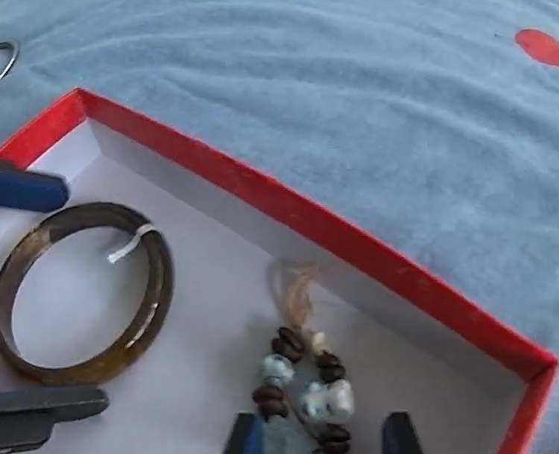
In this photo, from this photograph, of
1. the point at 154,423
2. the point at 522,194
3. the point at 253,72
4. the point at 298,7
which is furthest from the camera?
the point at 298,7

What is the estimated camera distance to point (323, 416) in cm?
12.1

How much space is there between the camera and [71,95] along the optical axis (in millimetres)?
170

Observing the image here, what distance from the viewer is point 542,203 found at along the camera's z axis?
171 mm

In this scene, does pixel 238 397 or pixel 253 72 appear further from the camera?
pixel 253 72

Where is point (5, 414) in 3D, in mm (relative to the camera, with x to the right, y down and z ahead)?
(-77, 47, 101)

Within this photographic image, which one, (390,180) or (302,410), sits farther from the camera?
(390,180)

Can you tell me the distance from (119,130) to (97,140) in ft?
0.077

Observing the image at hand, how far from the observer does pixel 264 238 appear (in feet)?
0.505

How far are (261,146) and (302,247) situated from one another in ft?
0.217

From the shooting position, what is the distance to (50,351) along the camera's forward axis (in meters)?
0.143

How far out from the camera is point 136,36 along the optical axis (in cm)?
24.5

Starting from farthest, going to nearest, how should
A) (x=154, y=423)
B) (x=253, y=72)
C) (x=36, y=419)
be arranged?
(x=253, y=72)
(x=154, y=423)
(x=36, y=419)

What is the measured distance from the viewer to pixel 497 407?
118mm

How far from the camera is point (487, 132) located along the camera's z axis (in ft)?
0.644

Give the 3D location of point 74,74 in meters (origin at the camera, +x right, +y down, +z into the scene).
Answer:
(-0.113, -0.087, 0.226)

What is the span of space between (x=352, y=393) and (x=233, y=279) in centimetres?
5.6

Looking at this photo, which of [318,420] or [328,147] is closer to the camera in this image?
[318,420]

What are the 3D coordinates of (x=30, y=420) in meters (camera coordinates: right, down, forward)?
(-0.072, 0.051, 0.107)

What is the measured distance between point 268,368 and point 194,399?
2.6 centimetres

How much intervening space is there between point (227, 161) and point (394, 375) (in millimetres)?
83

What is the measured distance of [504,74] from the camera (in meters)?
0.228
